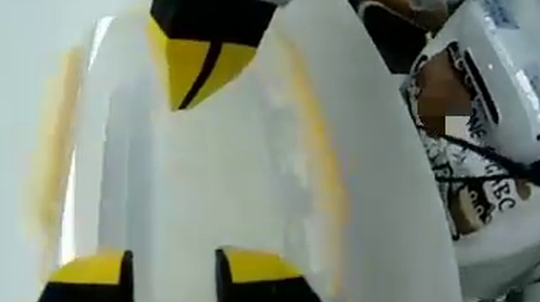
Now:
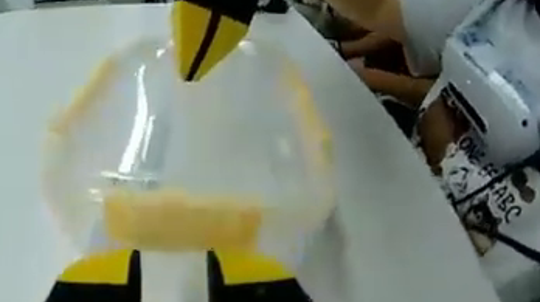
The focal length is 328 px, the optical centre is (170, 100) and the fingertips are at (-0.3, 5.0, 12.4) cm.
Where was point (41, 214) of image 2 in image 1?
[22, 220]
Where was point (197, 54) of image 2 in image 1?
[191, 90]
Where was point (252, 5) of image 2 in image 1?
[264, 20]
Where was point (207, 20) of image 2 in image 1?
[204, 54]
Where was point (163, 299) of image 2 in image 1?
[156, 296]
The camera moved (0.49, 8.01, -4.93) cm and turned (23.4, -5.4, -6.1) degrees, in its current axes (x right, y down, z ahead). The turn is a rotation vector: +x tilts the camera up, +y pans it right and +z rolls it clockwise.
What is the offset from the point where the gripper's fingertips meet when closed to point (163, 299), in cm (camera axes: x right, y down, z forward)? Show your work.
Same point in image 1: (156, 296)
Lens distortion: too large to triangulate
Estimated depth ≈ 15.7 cm
Right of the camera ≈ -0.4 cm
Down from the camera ≈ 11.0 cm
Offset = (right, down, depth) - fingertips = (-0.4, 11.0, 15.7) - (-0.3, 5.0, 12.4) = (-0.1, 6.0, 3.3) cm
Would closing now pinch that exact spot? no
